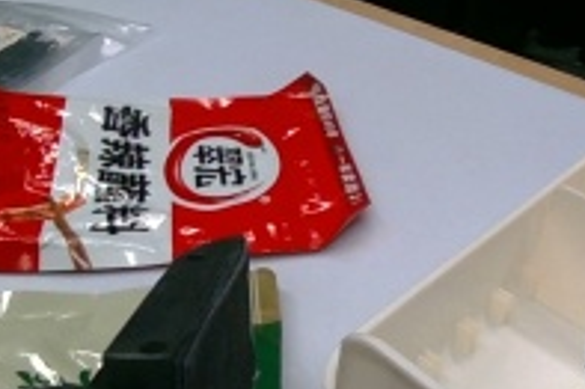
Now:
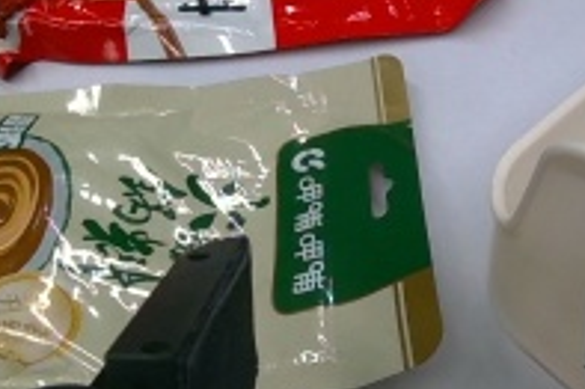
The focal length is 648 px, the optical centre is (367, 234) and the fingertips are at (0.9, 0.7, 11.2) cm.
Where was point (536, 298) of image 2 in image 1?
out of view
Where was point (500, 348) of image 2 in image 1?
out of view
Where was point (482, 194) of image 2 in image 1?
[321, 378]
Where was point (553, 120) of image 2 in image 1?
[381, 318]
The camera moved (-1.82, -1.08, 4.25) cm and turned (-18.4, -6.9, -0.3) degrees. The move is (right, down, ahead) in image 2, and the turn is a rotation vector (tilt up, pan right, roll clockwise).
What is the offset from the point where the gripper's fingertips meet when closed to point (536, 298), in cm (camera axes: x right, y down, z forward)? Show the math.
Same point in image 1: out of view, so can't triangulate
Depth by eye ≈ 14.9 cm
Right of the camera = (x - centre x) × depth / focal length = (536 - 367) × 14.9 / 648 = 3.9 cm
Down from the camera = (y - centre y) × depth / focal length = (298 - 234) × 14.9 / 648 = 1.5 cm
Offset = (right, down, depth) - fingertips = (3.9, 1.5, 14.9) - (0.9, 0.7, 11.2) = (3.0, 0.8, 3.7) cm
Would the fingertips close on that exact spot? no
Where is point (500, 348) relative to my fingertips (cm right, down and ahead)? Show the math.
Same point in image 1: out of view, so can't triangulate
Depth by eye ≈ 18.7 cm
Right of the camera = (x - centre x) × depth / focal length = (500 - 367) × 18.7 / 648 = 3.8 cm
Down from the camera = (y - centre y) × depth / focal length = (348 - 234) × 18.7 / 648 = 3.3 cm
Offset = (right, down, depth) - fingertips = (3.8, 3.3, 18.7) - (0.9, 0.7, 11.2) = (2.9, 2.6, 7.5) cm
Would the fingertips close on that exact spot? no
